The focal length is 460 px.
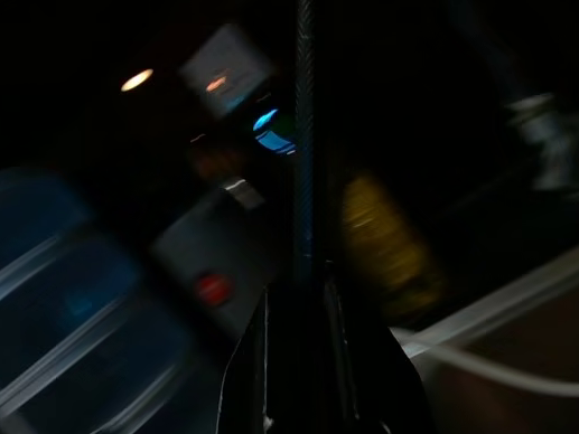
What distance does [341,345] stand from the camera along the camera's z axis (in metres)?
0.076

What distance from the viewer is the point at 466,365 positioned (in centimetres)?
45.1

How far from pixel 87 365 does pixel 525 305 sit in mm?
465

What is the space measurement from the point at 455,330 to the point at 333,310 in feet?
1.420

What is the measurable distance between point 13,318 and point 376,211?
1.391 feet

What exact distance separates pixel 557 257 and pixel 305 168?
1.423 feet

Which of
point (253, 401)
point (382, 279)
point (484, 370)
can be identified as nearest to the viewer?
point (253, 401)

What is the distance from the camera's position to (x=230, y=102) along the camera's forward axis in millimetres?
566

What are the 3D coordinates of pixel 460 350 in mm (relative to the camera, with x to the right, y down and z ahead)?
(172, 134, 461)

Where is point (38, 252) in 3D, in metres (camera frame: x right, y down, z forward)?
(-0.295, 0.041, 0.514)

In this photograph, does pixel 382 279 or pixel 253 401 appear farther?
pixel 382 279

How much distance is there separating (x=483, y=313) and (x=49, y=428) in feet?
1.602

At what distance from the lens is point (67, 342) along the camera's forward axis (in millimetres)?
486

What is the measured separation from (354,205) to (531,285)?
19.5cm

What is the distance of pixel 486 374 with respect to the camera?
442mm

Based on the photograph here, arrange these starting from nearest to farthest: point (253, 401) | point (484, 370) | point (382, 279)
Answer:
point (253, 401), point (484, 370), point (382, 279)

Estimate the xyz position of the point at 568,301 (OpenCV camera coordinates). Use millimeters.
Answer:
(263, 80, 436)

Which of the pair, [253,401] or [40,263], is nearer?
[253,401]

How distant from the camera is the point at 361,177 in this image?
0.510 m

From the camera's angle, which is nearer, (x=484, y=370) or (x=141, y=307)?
(x=484, y=370)

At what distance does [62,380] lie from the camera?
48.7 cm

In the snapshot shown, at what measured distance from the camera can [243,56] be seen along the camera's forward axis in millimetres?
548

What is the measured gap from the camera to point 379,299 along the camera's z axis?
1.798ft
